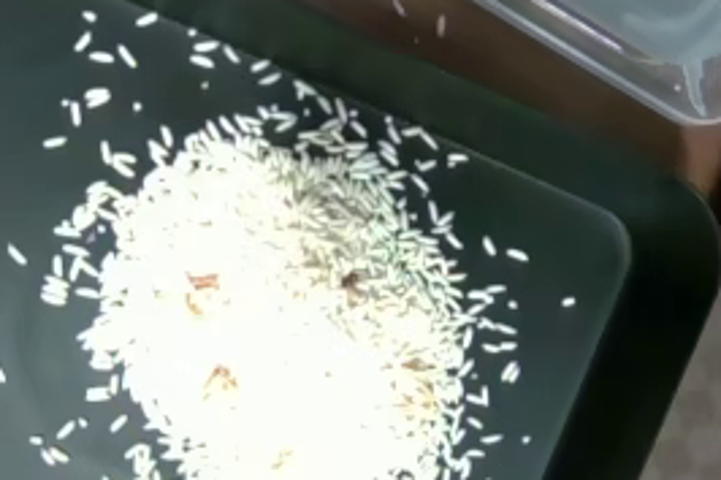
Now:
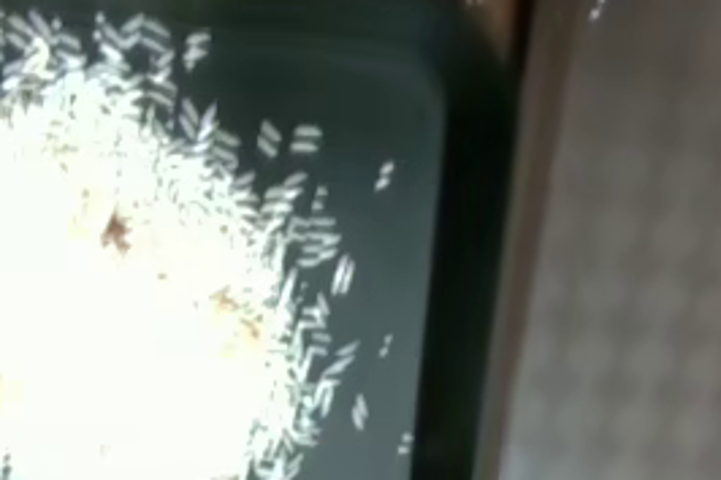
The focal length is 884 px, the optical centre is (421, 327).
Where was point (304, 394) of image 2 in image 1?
[452, 457]
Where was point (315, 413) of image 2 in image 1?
[456, 476]
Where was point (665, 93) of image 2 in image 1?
out of view
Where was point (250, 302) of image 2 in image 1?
[436, 366]
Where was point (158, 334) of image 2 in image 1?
[352, 374]
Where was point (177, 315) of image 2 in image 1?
[373, 363]
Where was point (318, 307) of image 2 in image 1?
[484, 390]
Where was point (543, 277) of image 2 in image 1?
[666, 417]
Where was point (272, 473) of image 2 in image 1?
out of view
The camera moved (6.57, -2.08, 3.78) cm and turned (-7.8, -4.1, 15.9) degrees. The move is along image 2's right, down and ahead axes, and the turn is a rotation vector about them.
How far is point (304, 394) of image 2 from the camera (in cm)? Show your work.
Match in image 1: (452, 457)
Lens distortion: small
With the camera's turn undone = (452, 457) rotated by (7.8, 4.1, -15.9) degrees = (532, 316)
Disparity in x = 532 - 304 = 228 px
Pixels from centre = 532 - 421 = 111 px
Depth = (focal length × move right - pixels from centre × move ahead) / disparity = (884 × 6.57 - 111 × 3.78) / 228 = (5807.88 - 419.58) / 228 = 5388.3 / 228 = 23.6 cm
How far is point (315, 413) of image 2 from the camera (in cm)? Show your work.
Match in image 1: (456, 476)
Lens distortion: small
With the camera's turn undone = (456, 476) rotated by (7.8, 4.1, -15.9) degrees = (541, 332)
Disparity in x = 541 - 315 = 226 px
Pixels from centre = 541 - 421 = 120 px
Depth = (focal length × move right - pixels from centre × move ahead) / disparity = (884 × 6.57 - 120 × 3.78) / 226 = (5807.88 - 453.6) / 226 = 5354.28 / 226 = 23.7 cm
